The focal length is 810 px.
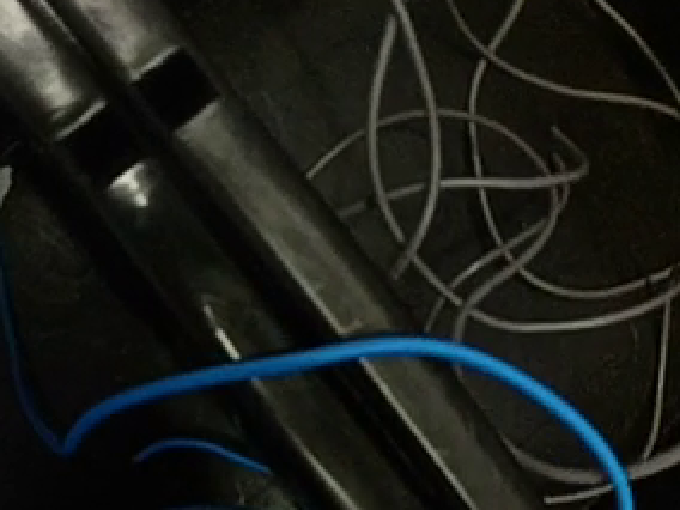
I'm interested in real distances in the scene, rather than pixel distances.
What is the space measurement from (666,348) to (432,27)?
0.09m

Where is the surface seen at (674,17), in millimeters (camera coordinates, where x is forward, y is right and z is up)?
(159, 71, 52)

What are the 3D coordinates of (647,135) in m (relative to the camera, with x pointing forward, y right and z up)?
(0.182, 0.073, 0.030)

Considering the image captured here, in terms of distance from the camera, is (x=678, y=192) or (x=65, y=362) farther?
(x=678, y=192)

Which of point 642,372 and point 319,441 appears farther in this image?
point 642,372

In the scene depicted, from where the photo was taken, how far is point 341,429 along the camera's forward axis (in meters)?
0.09

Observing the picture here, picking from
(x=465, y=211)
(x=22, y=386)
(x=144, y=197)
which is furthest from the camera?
(x=465, y=211)

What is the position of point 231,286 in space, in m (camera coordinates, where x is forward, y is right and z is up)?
(0.085, -0.012, -0.003)

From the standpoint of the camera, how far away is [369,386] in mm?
88

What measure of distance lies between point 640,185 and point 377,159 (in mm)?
65

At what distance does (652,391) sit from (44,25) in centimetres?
15.8

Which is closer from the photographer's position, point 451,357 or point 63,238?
point 451,357

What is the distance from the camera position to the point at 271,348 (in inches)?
3.40

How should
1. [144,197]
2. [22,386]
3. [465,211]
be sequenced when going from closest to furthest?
[144,197] → [22,386] → [465,211]

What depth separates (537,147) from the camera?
17.6 cm

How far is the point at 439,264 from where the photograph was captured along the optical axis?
0.17 m

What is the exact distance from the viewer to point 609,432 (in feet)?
0.59

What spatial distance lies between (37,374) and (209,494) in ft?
0.14

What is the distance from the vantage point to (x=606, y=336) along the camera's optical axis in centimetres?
18.0

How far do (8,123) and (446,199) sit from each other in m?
0.11

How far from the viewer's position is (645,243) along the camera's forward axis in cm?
18.2

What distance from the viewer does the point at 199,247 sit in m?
0.08

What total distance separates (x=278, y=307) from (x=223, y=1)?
0.10 meters
